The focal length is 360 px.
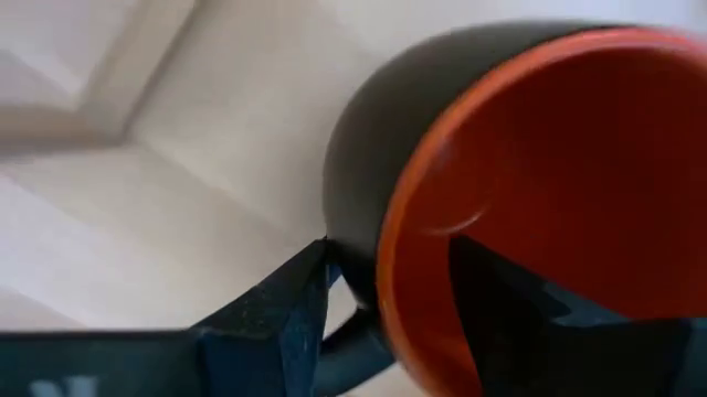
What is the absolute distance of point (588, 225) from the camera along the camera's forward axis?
0.127 metres

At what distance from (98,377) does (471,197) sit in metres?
0.132

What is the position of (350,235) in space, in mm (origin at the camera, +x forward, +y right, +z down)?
(89, -1, 9)

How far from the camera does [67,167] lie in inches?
6.15

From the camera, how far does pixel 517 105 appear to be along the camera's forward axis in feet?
0.408

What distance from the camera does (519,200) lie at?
14.0 cm

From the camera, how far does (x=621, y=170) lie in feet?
0.376

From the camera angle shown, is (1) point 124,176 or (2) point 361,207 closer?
(2) point 361,207

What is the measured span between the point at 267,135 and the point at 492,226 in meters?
0.103

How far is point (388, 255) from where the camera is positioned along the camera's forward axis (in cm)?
7.5

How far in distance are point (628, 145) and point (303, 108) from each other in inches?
4.72

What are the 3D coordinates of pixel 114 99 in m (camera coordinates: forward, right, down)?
(0.152, -0.102, -0.043)

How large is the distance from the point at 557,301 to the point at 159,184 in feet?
0.522

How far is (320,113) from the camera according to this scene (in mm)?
160

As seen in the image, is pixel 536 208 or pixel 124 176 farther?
pixel 124 176

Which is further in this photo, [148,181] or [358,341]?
[148,181]

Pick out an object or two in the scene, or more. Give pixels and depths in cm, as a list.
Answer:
- handle (354,338): 9.7 cm

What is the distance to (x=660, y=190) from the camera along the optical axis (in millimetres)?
108
